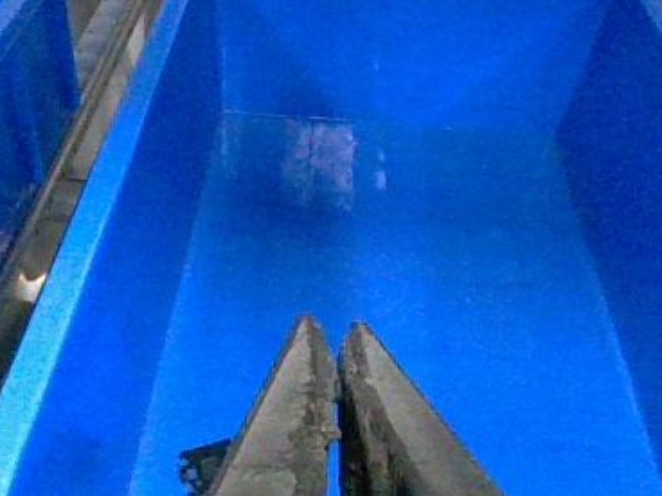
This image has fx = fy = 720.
L/R offset to the box at pixel (67, 283) from the tips? (Unit: centimeters)
Left by 9.9cm
How far does the TCP still need to travel forward to reach the level of the box at pixel (67, 283)? (Unit: centimeters)
18.7cm
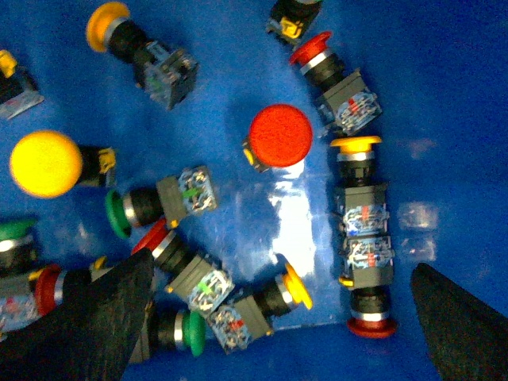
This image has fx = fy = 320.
L/R offset to the yellow button at pixel (298, 286) from the tips? (Unit: centimeters)
Right by 2.3cm
How far does the TCP still need to travel forward to reach the level of the yellow cap at pixel (46, 163)? (Unit: centimeters)
8.6cm
